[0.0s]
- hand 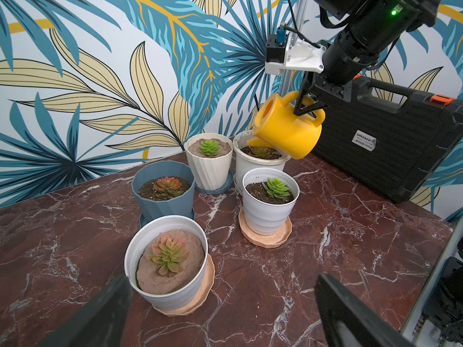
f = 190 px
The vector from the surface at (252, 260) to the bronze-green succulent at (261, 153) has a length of 0.270m.
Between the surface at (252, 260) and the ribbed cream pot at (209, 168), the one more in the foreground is the surface at (252, 260).
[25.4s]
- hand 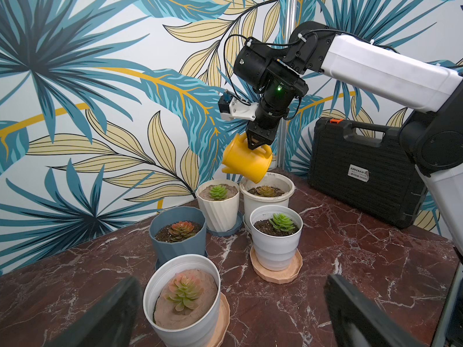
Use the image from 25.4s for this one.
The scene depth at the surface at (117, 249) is 0.582m.
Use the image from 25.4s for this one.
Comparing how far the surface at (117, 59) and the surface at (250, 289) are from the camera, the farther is the surface at (117, 59).
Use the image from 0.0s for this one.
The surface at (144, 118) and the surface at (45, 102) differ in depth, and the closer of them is the surface at (45, 102).
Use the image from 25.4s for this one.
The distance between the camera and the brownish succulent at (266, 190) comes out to 0.620m.
